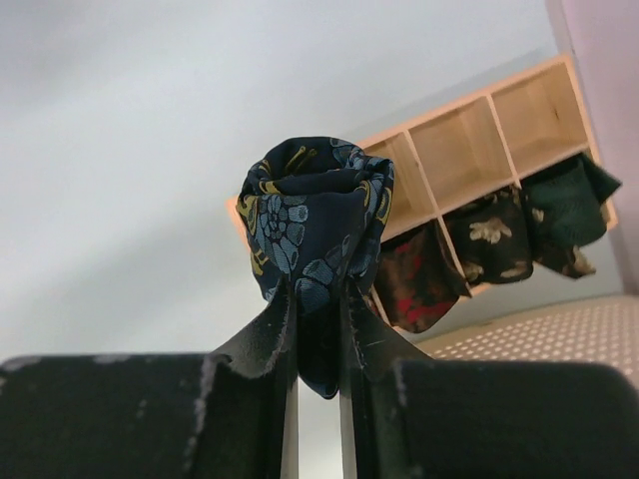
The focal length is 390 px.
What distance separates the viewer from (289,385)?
0.078 metres

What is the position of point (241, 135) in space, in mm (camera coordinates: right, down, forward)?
(-70, -92, 362)

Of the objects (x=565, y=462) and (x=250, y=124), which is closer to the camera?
(x=565, y=462)

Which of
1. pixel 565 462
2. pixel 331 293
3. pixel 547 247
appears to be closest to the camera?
pixel 565 462

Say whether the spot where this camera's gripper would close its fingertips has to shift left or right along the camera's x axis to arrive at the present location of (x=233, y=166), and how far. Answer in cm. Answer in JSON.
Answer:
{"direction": "left", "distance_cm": 7.7}

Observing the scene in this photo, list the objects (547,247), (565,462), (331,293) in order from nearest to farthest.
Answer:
(565,462) < (331,293) < (547,247)

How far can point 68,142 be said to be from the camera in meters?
0.352

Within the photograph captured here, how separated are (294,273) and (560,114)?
1.124 feet

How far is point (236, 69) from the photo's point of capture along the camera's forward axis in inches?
13.98

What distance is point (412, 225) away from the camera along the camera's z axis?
0.325 metres

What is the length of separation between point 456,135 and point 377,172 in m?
0.222

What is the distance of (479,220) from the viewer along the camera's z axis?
1.034 feet

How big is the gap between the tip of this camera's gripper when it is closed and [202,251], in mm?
244

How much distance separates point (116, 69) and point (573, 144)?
41.3 centimetres

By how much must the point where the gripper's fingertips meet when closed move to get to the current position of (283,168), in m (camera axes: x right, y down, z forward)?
(-0.013, -0.044, 0.011)

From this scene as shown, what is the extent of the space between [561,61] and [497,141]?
0.082 meters

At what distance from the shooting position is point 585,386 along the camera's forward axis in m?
0.031

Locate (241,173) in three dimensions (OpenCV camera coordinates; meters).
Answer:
(-0.071, -0.058, 0.365)

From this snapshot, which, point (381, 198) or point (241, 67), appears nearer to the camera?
point (381, 198)

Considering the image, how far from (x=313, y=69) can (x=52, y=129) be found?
0.240 metres

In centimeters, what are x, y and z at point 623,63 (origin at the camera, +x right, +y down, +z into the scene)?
(25.7, -14.2, 32.1)

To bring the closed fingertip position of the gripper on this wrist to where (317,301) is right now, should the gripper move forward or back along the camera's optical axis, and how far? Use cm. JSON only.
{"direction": "back", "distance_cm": 2.8}

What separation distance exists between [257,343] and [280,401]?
0.073 feet

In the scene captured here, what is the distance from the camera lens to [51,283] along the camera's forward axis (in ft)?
1.174

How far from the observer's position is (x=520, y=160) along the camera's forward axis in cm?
35.1

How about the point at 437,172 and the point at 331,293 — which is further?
the point at 437,172

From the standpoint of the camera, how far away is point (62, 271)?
1.175ft
